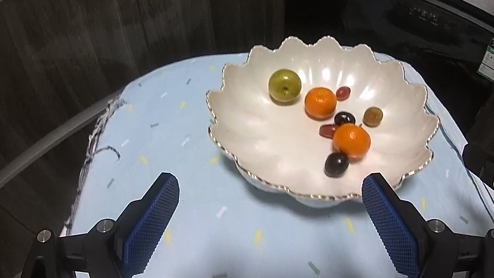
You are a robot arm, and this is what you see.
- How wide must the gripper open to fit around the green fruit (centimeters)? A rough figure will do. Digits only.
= 5
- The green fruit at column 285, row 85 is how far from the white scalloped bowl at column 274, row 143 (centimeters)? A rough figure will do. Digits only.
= 8
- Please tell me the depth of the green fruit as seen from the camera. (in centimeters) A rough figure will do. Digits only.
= 34
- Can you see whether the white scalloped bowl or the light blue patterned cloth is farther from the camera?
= white scalloped bowl
